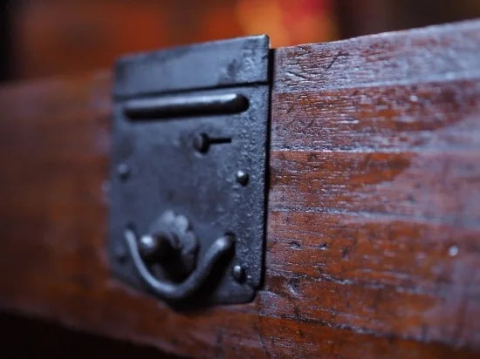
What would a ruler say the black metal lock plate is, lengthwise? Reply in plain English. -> Looks like 4 in.
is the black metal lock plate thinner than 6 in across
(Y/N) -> Y.
